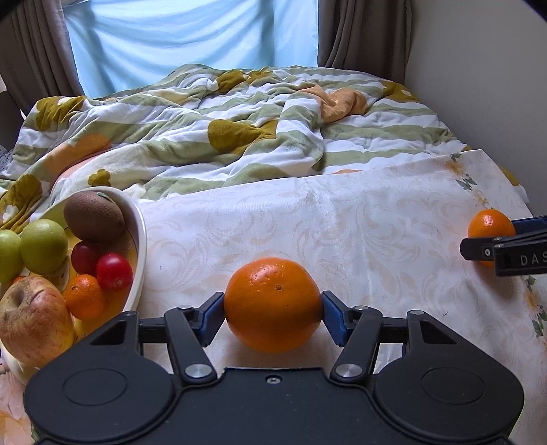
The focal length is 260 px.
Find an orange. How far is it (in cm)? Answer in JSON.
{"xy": [272, 300], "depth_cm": 12.2}
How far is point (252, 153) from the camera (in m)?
0.501
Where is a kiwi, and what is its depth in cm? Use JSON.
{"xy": [94, 217], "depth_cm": 17.0}
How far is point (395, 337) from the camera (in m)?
0.092
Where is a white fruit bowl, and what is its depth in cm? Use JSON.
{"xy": [135, 227], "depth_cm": 18.0}
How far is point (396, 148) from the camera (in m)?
0.572
